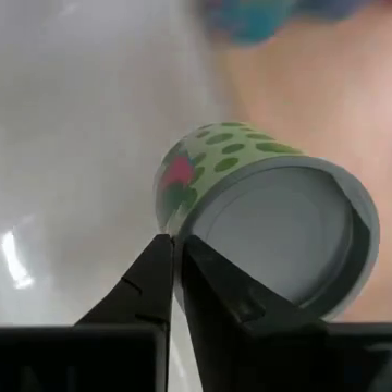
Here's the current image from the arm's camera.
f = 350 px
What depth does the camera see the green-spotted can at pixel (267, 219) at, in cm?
Somewhere near 12.7 centimeters.
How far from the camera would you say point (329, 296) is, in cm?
13.2 centimeters from the camera.
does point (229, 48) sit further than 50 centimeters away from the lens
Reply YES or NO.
NO
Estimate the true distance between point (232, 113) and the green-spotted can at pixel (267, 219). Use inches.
I get 4.9 inches.
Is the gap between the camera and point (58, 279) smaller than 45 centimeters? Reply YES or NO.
YES
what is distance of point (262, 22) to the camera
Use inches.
It's about 8.4 inches away.
